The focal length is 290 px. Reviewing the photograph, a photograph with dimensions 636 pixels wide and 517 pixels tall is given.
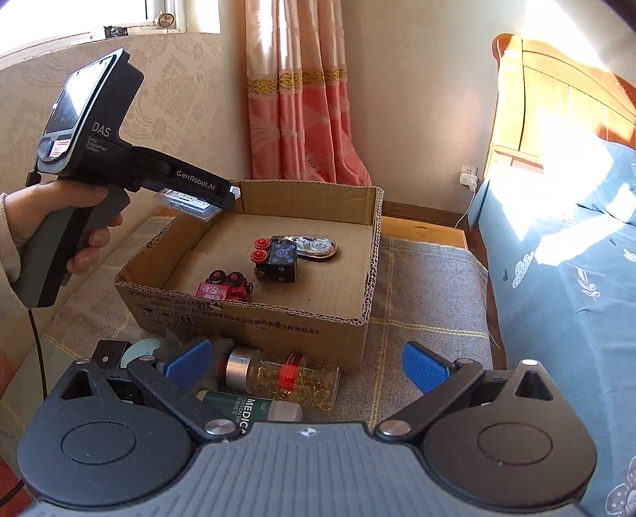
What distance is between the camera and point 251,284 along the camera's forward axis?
32.2cm

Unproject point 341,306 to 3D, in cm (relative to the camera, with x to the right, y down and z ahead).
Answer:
(3.5, 3.5, 30.5)

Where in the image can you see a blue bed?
(565, 259)

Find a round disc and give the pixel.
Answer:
(139, 350)

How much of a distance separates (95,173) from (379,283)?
12.48 inches

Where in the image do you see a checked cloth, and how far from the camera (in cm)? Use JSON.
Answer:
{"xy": [429, 286], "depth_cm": 34.9}

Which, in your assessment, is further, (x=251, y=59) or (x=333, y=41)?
(x=333, y=41)

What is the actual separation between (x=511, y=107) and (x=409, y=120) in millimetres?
491

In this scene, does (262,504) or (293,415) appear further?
(293,415)

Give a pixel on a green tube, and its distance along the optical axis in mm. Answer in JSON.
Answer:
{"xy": [247, 406], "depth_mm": 202}

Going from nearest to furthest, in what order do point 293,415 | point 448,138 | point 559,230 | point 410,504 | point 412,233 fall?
point 410,504 → point 293,415 → point 412,233 → point 559,230 → point 448,138

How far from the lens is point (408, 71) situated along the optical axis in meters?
1.03

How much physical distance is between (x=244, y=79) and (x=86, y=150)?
0.81 m

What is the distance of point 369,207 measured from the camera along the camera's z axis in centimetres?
41.4

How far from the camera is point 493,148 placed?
38.59 inches

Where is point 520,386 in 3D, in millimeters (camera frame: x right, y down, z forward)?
(65, 35, 68)

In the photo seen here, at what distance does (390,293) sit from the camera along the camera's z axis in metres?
0.34

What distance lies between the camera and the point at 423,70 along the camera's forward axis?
1010mm

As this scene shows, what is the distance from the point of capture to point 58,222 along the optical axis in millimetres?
148

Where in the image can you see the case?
[191,205]

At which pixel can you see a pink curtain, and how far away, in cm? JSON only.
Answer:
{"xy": [302, 119], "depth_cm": 83.9}

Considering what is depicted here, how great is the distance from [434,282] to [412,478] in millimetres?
345

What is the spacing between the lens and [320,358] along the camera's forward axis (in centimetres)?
25.0
